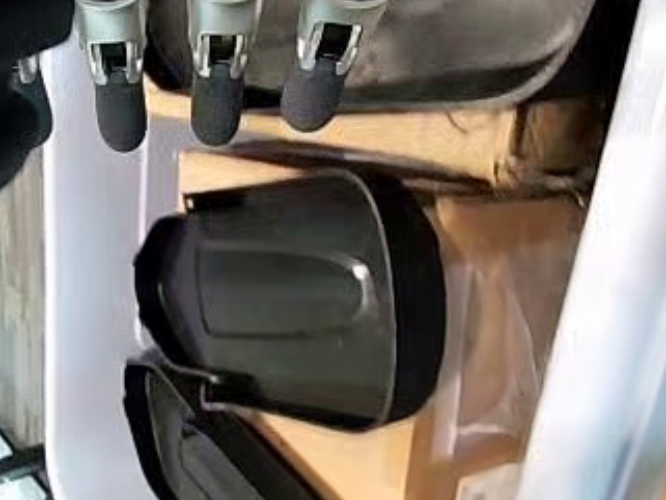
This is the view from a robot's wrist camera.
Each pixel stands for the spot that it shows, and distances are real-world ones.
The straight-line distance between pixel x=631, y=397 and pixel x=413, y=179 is 13.2 centimeters.
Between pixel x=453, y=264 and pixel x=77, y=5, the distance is 23.2 centimeters.
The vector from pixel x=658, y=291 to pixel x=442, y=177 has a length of 12.1 centimeters.
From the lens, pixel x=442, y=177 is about 33.6 centimeters away.
